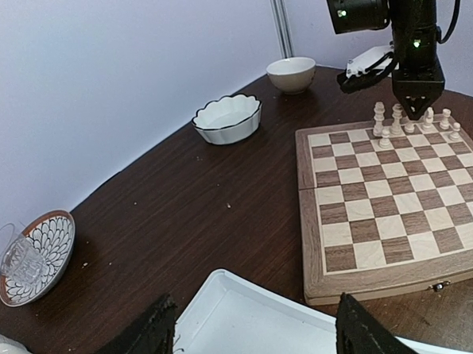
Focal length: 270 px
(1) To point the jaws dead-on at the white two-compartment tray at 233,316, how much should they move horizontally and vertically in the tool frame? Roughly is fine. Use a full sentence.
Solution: The in-plane displacement from the gripper axis to the white two-compartment tray at 233,316 amounts to 1 inch to the left and 6 inches down.
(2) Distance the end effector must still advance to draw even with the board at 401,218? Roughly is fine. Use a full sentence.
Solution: Measured along the approach axis, the fingertips are short of the board at 401,218 by 6 inches.
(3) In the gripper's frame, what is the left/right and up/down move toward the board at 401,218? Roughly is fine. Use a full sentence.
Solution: To center the board at 401,218 on the tool axis, the gripper moves 6 inches to the right and 3 inches down.
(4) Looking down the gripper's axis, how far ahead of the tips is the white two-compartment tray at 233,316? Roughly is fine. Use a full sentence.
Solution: The remaining forward travel before the fingers are even with the white two-compartment tray at 233,316 is 4 inches.
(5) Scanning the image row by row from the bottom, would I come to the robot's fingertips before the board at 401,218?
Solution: Yes.
